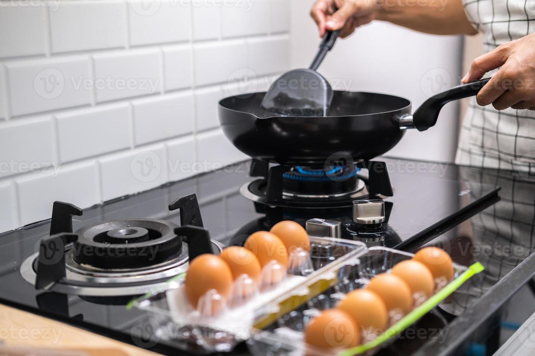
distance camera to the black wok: 116.2 cm.
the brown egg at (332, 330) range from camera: 79.2 cm.
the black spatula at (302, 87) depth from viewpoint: 128.3 cm.
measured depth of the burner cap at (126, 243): 98.7 cm.
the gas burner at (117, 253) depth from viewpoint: 95.6 cm.
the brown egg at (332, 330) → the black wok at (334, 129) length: 41.9 cm.
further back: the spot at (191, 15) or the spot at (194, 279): The spot at (191, 15).
